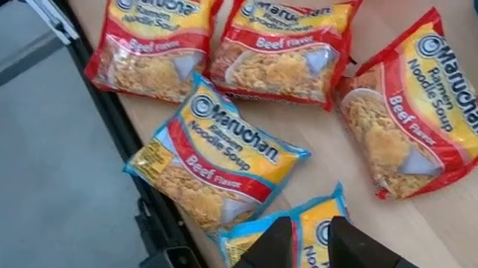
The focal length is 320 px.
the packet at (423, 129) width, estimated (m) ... 0.10
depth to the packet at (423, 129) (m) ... 0.26
